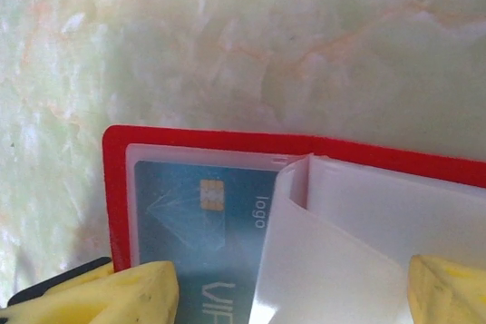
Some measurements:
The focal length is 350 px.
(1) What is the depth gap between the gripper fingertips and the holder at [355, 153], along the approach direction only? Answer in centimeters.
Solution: Around 2.8 cm.
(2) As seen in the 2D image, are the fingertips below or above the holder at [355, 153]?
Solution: Below.
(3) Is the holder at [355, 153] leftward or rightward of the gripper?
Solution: Right.
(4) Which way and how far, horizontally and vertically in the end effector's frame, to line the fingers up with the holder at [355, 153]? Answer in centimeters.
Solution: 2.0 cm right, 2.2 cm up.
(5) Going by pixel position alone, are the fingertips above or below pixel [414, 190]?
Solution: Below.
